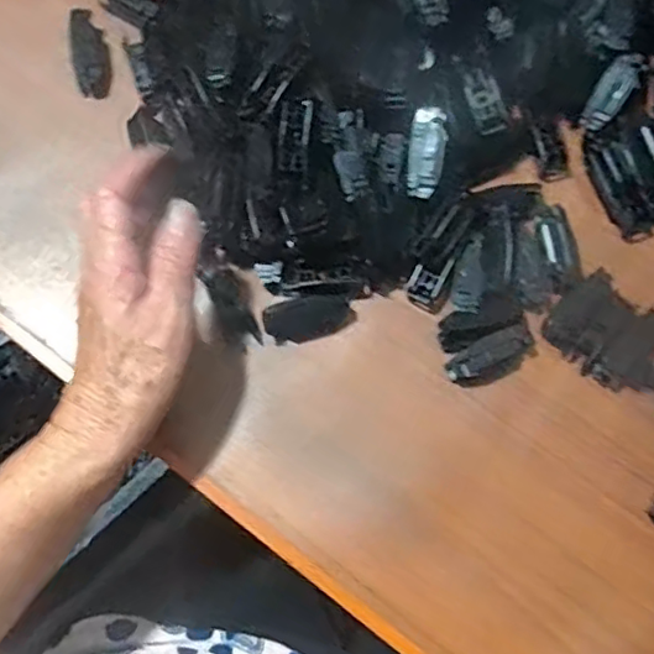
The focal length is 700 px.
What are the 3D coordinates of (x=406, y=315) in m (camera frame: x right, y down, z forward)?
(0.045, -0.006, 0.399)

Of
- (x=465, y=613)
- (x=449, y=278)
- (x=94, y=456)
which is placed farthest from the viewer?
(x=449, y=278)

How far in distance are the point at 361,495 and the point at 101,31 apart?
32.1cm

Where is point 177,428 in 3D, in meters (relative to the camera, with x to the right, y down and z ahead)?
(-0.081, 0.055, 0.377)

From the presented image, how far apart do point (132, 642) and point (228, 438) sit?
0.542ft

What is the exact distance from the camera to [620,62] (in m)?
0.41

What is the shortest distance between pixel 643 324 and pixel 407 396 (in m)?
0.14

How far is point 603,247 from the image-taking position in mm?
414

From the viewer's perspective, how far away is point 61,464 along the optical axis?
0.999 ft

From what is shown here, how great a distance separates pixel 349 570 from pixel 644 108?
32.2 centimetres

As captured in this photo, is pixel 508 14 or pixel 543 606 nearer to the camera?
pixel 543 606

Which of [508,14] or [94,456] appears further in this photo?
[508,14]

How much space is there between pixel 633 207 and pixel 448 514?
20.6cm

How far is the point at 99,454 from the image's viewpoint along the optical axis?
309 mm

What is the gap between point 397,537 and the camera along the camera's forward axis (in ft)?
1.23

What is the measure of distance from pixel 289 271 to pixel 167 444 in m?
0.12

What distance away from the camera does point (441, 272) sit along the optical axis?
38.9 centimetres

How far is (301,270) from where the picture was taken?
39.0 centimetres

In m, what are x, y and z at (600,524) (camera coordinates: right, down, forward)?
(0.146, 0.106, 0.375)

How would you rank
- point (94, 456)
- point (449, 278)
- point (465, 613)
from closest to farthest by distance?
1. point (94, 456)
2. point (465, 613)
3. point (449, 278)

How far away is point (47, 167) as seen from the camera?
0.41 meters

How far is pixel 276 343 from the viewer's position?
1.283 ft

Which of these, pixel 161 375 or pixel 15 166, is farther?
pixel 15 166
